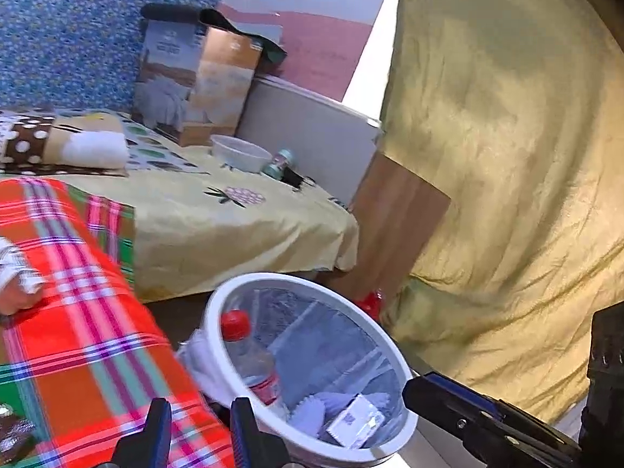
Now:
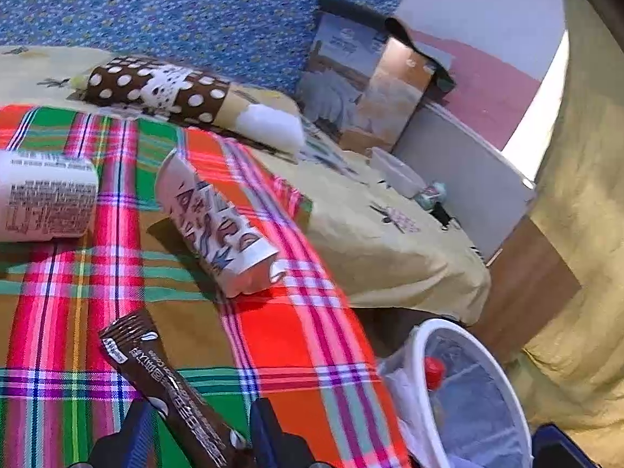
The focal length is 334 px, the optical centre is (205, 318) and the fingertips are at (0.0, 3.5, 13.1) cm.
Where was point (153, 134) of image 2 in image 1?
out of view
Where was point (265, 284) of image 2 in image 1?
[34, 297]
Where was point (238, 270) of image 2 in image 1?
out of view
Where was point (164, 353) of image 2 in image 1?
out of view
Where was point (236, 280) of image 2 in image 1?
[1, 301]
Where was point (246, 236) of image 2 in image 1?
out of view
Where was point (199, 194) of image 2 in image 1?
out of view
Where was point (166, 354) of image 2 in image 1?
out of view
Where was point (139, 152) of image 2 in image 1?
out of view
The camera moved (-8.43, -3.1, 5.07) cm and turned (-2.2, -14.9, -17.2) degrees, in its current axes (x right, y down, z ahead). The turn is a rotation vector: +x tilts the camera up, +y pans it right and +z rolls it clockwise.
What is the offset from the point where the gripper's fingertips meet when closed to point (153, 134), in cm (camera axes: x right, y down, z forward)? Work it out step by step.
Same point in image 1: out of view, so can't triangulate
Estimated depth ≈ 26.8 cm
Right of the camera ≈ -4.7 cm
Down from the camera ≈ -16.8 cm
From the fingertips = (right, down, depth) − fingertips = (-4.7, -16.8, 26.8) − (0.0, 3.5, 13.1) = (-4.7, -20.3, 13.7) cm
Between the fingers? no
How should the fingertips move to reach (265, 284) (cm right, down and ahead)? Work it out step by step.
Same point in image 1: (34, 297)
Lens distortion: too large to triangulate
Estimated depth ≈ 17.0 cm
Right of the camera = (x − centre x) × depth ÷ focal length = (265 − 205) × 17.0 ÷ 334 = 3.1 cm
Down from the camera = (y − centre y) × depth ÷ focal length = (284 − 318) × 17.0 ÷ 334 = -1.7 cm
From the fingertips = (right, down, depth) − fingertips = (3.1, -1.7, 17.0) − (0.0, 3.5, 13.1) = (3.1, -5.2, 3.9) cm
Between the fingers? no
